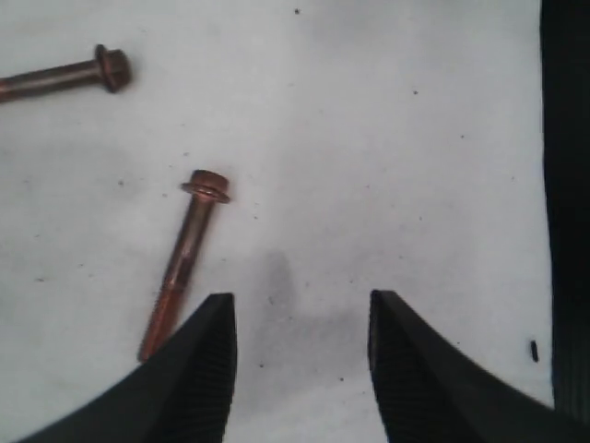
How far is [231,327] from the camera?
0.111 m

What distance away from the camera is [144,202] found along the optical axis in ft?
0.606

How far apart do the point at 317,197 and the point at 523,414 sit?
0.133 m

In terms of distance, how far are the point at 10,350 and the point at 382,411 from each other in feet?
0.460

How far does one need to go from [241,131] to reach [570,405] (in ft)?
0.567

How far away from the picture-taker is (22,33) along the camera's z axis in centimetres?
19.5

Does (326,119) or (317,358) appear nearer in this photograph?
(317,358)

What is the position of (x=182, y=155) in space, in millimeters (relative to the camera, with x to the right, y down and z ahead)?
(-47, -19, 190)

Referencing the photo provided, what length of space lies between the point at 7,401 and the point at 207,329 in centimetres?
12.1

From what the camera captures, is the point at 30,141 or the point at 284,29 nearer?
the point at 30,141

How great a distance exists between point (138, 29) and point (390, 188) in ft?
0.425

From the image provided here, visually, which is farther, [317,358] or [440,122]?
[440,122]

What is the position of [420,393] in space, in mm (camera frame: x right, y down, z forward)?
(21, 32, 78)

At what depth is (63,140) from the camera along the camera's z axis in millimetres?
187

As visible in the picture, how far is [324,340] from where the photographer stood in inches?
7.08

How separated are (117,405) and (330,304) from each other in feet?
0.397

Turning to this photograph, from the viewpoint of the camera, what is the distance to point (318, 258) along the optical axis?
0.186m

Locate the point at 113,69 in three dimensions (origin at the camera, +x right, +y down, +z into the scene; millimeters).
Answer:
(-74, -54, 187)

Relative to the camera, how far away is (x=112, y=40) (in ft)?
0.650

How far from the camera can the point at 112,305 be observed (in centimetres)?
17.6

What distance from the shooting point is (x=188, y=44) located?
0.659ft
